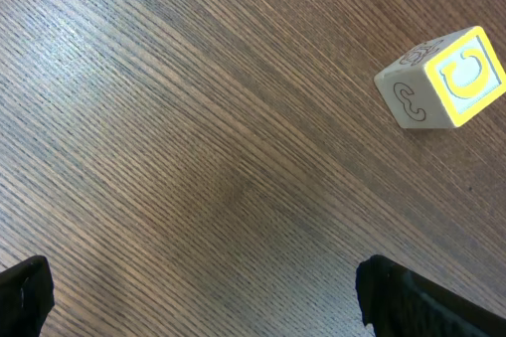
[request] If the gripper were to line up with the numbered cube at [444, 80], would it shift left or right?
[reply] My answer: right.
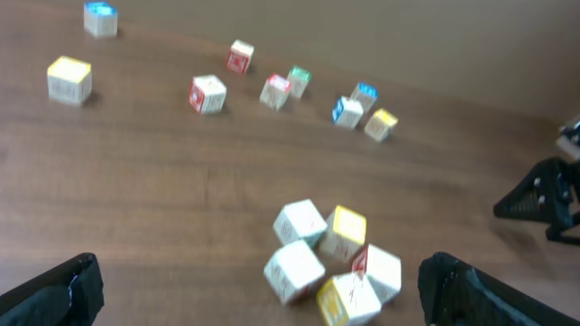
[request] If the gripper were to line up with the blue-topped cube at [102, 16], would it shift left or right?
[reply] My answer: left.
